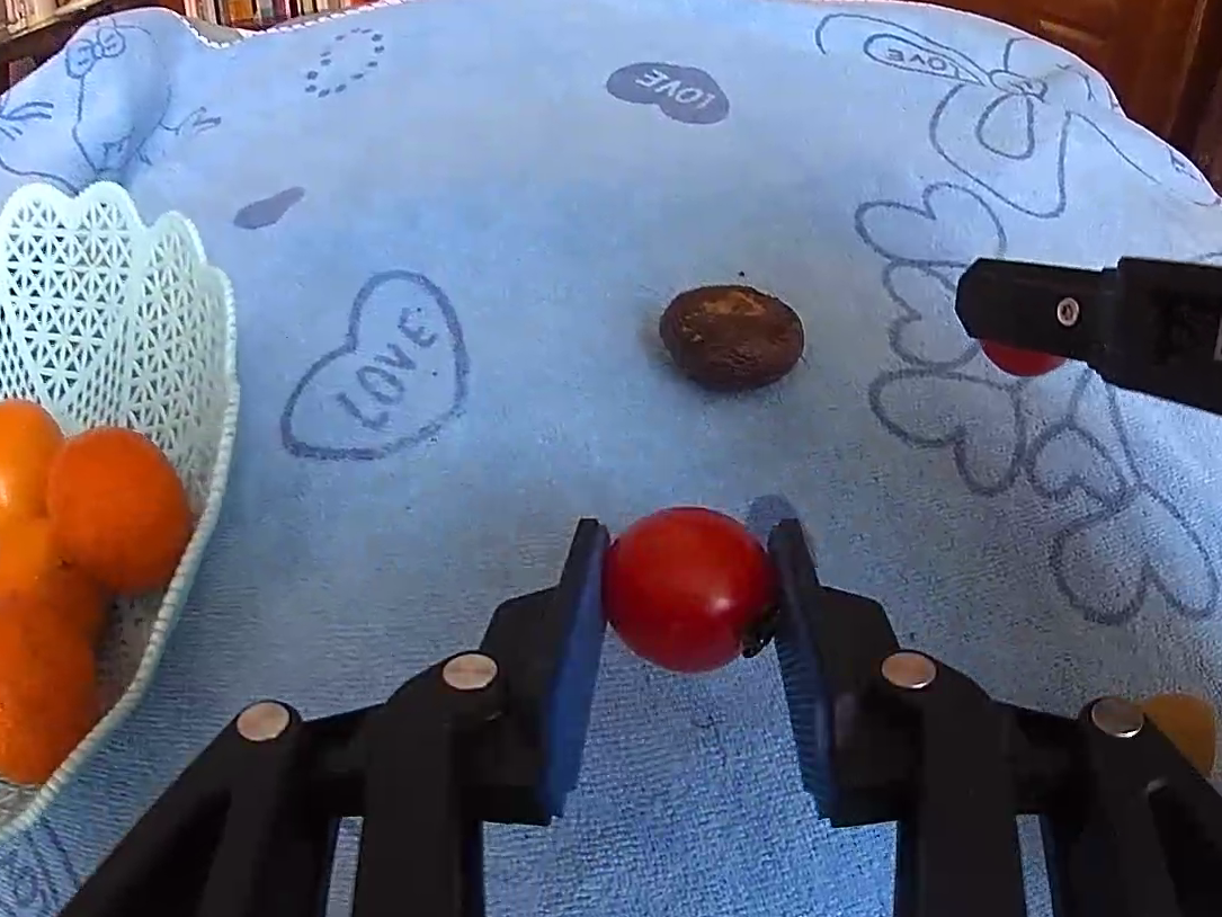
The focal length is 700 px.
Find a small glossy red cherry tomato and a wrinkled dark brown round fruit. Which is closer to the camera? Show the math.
Small glossy red cherry tomato: pixel (687, 589), depth ≈ 10.3 cm
Wrinkled dark brown round fruit: pixel (730, 336), depth ≈ 19.2 cm
Depths: 10.3 < 19.2
Closer to the camera: small glossy red cherry tomato
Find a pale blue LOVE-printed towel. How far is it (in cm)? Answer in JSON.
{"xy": [510, 159], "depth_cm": 29.1}
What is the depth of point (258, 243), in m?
0.235
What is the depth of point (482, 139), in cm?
30.5
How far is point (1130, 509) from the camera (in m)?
0.176
